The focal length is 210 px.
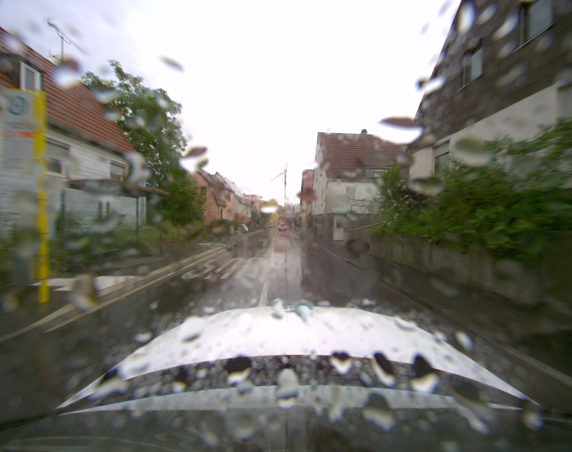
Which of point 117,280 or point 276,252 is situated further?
point 276,252

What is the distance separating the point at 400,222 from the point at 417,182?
5.99 ft

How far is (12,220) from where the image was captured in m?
6.19

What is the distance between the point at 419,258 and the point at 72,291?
8459mm

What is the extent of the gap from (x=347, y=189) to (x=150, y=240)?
1452cm

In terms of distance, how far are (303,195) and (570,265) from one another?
3524cm

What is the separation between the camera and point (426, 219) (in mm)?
6575

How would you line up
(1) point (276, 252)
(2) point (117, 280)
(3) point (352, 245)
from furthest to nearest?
(3) point (352, 245), (1) point (276, 252), (2) point (117, 280)

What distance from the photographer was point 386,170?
28.8 feet

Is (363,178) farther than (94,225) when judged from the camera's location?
Yes

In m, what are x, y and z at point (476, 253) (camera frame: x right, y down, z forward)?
(3.91, 0.60, 4.49)

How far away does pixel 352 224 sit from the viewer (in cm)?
1673

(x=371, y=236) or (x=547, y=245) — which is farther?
(x=371, y=236)

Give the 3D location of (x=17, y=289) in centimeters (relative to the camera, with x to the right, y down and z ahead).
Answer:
(-596, 140, 468)

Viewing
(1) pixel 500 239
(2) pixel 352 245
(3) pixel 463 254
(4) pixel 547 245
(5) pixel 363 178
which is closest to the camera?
(4) pixel 547 245

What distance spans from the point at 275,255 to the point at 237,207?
111 ft

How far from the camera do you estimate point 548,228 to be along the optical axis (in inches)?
147

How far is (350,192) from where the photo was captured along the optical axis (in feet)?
59.6

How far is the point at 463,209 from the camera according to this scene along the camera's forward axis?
494 centimetres

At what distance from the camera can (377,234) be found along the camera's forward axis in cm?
896

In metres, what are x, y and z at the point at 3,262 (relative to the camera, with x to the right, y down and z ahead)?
(-6.20, 0.80, 4.63)

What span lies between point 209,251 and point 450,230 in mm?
10048

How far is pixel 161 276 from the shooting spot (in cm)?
628
